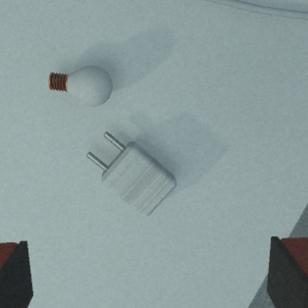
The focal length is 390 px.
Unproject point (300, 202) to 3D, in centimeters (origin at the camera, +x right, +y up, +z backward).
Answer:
(11.3, -3.8, -29.9)

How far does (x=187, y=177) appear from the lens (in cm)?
29.0

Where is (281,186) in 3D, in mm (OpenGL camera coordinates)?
(97, -25, -295)

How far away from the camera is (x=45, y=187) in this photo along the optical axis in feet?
0.944

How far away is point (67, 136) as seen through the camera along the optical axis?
27.9cm

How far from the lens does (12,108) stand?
273mm

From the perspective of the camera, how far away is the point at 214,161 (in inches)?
11.34

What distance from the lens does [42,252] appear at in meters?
0.300

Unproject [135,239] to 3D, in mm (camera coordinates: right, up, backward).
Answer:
(-14, -67, -301)

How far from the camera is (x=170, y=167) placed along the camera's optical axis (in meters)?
0.288

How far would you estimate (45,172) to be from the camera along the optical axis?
0.285m

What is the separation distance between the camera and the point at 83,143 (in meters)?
0.281
